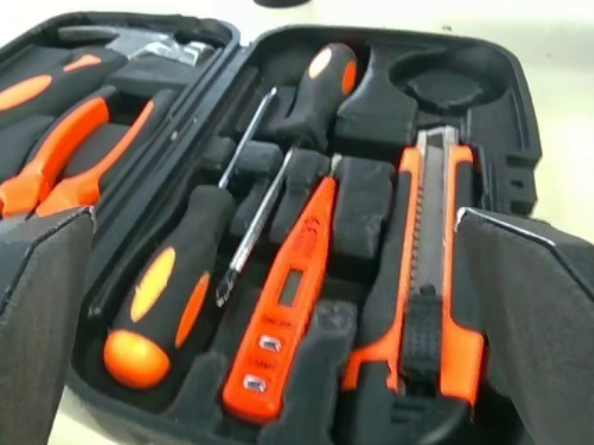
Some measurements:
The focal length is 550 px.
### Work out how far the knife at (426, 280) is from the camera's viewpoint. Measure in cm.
It's 18.4 centimeters away.

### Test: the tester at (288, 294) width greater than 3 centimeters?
no

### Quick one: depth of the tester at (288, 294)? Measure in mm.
Maybe 184 millimeters.

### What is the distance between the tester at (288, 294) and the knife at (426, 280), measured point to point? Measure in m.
0.046 meters

